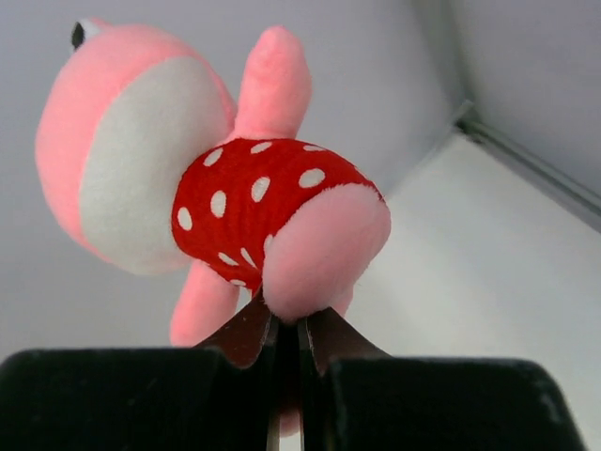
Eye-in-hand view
Next, the distance between pixel x=6, y=294 and pixel x=301, y=339.
(A) 22.9 cm
(B) 46.0 cm
=> B
How far apart, point to point, are pixel x=56, y=289 and pixel x=77, y=189?
(A) 38.2 cm
(B) 163.4 cm
(C) 337.8 cm
(D) 79.0 cm
=> A
So how far away from us is pixel x=77, y=189 in this picture?
(A) 12.4 cm
(B) 24.7 cm
=> A
Pixel x=56, y=289 is how far from the camera?
(A) 24.1 cm
(B) 43.1 cm
(C) 13.5 cm
(D) 7.5 cm
=> B
If I'm looking through this camera, how far away is pixel x=301, y=339?
(A) 35.3 cm
(B) 73.2 cm
(C) 17.0 cm
(D) 8.2 cm
=> D
